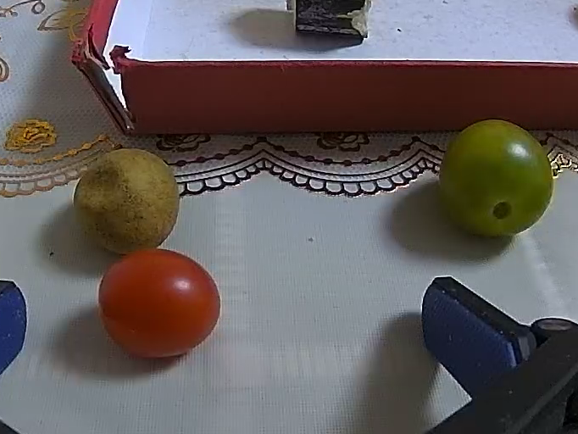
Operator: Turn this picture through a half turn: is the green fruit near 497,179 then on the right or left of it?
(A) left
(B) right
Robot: (A) left
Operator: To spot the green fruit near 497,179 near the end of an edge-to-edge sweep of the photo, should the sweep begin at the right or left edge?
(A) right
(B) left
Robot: (B) left
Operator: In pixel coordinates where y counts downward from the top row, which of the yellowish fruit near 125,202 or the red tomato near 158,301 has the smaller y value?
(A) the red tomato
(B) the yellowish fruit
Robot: (B) the yellowish fruit
